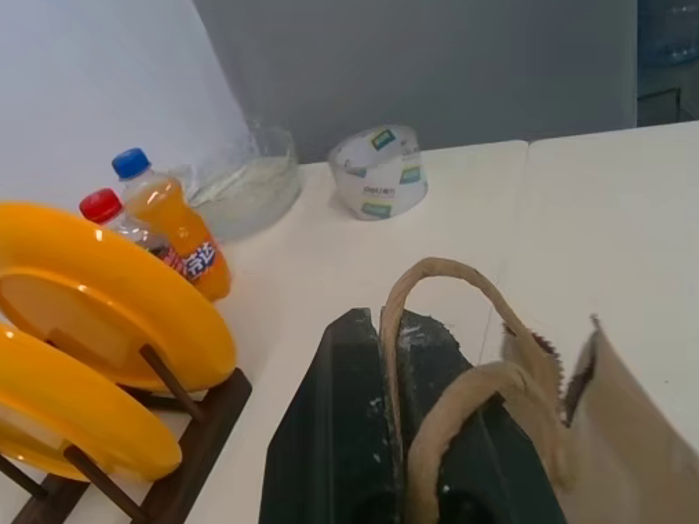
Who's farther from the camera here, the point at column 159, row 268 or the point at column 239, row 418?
the point at column 239, row 418
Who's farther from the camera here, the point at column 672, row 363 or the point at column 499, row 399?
the point at column 672, row 363
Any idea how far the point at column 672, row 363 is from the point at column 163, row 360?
~30.6cm
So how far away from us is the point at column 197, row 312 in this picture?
~31.6cm
